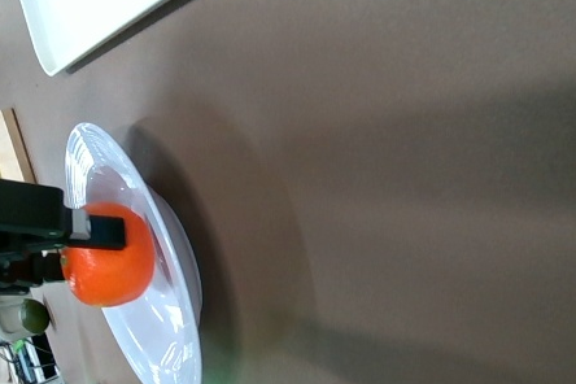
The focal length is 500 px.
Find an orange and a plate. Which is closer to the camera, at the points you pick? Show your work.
Orange: at (103, 276), depth ≈ 32.8 cm
Plate: at (155, 327), depth ≈ 40.8 cm
Depths: 32.8 < 40.8
Closer: orange
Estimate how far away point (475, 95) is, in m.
0.14
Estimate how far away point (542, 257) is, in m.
0.14
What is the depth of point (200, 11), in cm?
24.0
